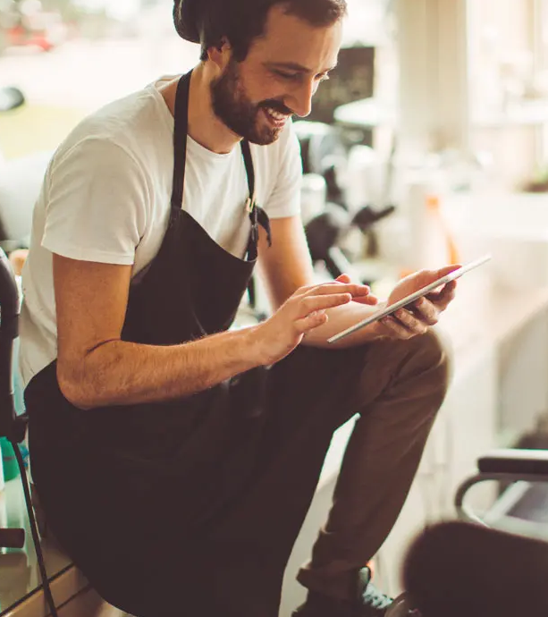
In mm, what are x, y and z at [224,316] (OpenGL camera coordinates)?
(-83, -13, -1452)

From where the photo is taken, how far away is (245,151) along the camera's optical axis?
1.49 m

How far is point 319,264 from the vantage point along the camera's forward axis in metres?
2.38

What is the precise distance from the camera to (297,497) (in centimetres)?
130

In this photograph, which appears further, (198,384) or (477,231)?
(477,231)

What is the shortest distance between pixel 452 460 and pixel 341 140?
1174mm

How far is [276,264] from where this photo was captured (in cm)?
163

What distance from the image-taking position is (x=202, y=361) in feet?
3.99

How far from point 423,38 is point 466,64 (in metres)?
0.17

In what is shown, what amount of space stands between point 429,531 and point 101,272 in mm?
594

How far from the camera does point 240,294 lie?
1.45 meters

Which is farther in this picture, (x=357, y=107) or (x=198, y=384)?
(x=357, y=107)

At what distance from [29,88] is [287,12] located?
1.50 m

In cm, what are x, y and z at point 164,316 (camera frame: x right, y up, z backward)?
(-17, -1, -132)

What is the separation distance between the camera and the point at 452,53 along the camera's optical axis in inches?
117

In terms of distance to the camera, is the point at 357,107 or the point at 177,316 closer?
the point at 177,316

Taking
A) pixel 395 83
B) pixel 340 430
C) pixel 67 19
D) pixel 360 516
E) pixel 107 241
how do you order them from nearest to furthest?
pixel 107 241, pixel 360 516, pixel 340 430, pixel 67 19, pixel 395 83

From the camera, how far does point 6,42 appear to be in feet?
7.92

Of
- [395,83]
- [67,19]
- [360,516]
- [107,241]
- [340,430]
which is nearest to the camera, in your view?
[107,241]

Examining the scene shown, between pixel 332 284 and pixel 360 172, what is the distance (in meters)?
1.61

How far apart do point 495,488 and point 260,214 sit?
1.51 meters

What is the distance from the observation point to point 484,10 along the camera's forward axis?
306 cm

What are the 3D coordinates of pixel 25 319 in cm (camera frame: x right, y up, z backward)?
(-40, -2, -138)
